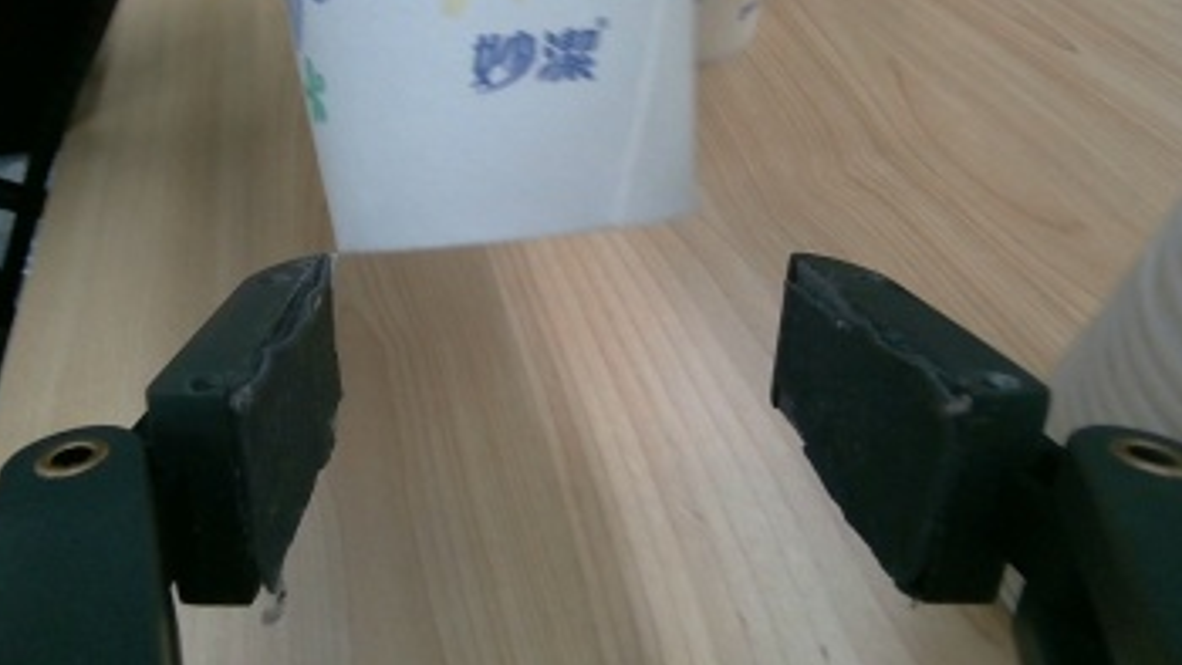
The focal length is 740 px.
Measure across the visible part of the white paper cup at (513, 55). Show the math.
Actual size ≈ 5.1 cm
Opposite edges: (298, 55), (690, 55)
Size in the image = 690 − 298 = 392 px
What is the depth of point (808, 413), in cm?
9.0
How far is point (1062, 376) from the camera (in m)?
0.139
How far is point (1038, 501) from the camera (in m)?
0.063
